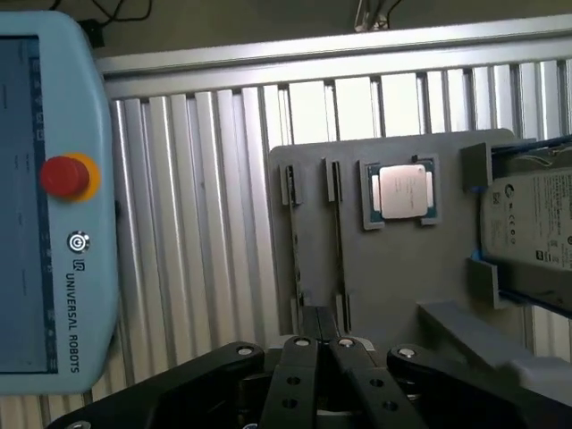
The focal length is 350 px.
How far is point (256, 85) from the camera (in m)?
0.302
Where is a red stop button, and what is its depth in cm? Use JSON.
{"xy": [64, 176], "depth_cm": 24.4}
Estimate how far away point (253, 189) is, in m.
0.305
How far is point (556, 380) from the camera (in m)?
0.164
